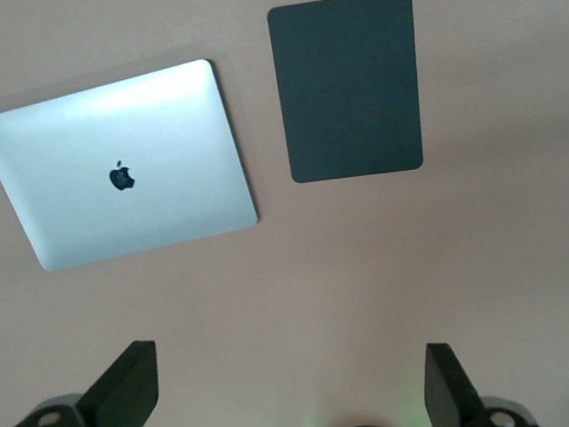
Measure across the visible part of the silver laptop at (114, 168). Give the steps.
Actual span: about 21.2 cm
Opposite edges: (94, 89), (137, 252)
Apparent span = sqrt((137 - 94)^2 + (252 - 89)^2) = 169 px
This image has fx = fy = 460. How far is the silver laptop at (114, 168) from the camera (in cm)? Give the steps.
Distance from the camera = focal length * actual span / apparent span = 460 * 21.2 / 169 = 57.7 cm
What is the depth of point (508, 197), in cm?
58.0
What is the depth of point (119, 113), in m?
0.546
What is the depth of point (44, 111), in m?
0.549
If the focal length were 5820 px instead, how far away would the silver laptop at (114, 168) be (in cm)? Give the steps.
Distance from the camera = focal length * actual span / apparent span = 5820 * 21.2 / 169 = 730.1 cm
